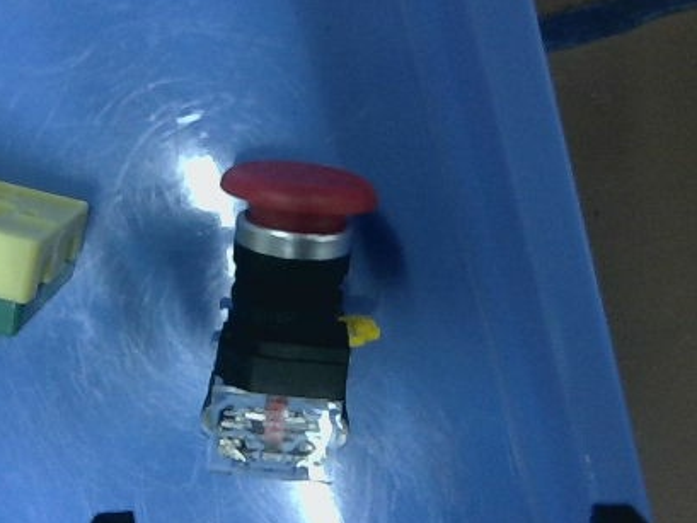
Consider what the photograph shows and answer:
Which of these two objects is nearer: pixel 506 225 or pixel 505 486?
pixel 506 225

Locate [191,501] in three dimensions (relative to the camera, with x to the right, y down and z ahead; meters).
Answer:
(-0.046, 0.070, 0.230)

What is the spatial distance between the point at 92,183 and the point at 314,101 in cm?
6.3

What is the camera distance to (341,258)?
0.193 metres

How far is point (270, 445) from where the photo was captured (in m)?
0.199

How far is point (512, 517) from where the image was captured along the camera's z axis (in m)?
0.237

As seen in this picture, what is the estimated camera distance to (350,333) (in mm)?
207

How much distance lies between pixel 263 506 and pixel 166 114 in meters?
0.116

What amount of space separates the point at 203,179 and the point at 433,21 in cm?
7.2

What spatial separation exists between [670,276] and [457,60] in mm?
87

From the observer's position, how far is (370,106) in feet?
0.682

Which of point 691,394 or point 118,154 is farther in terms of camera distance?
point 691,394

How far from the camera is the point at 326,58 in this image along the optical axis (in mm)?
205

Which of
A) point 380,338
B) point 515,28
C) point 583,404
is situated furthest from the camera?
point 380,338

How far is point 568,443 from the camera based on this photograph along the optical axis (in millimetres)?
211

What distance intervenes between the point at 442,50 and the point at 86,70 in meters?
0.092

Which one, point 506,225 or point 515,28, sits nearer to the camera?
point 515,28

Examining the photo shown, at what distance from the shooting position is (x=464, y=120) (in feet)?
0.671

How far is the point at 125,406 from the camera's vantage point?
222 millimetres

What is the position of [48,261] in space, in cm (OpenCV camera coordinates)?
(-7.0, 0.0, 18.0)

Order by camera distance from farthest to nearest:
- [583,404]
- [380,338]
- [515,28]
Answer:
[380,338] > [583,404] > [515,28]

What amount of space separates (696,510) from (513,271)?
0.331 feet

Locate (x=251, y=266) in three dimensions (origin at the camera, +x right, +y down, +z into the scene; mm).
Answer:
(-24, 1, 190)
